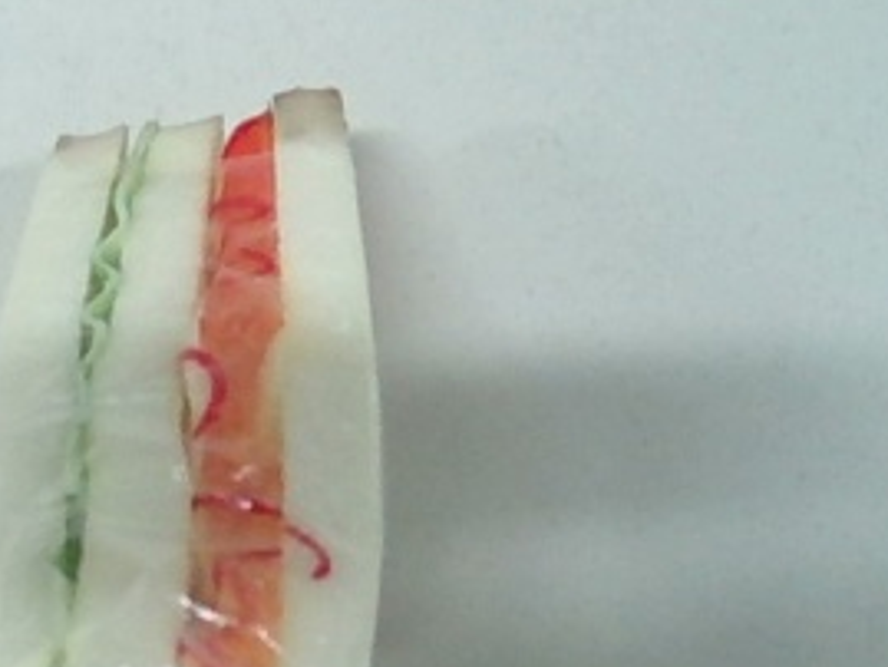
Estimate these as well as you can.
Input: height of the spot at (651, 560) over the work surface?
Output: Approx. 0.0 centimeters
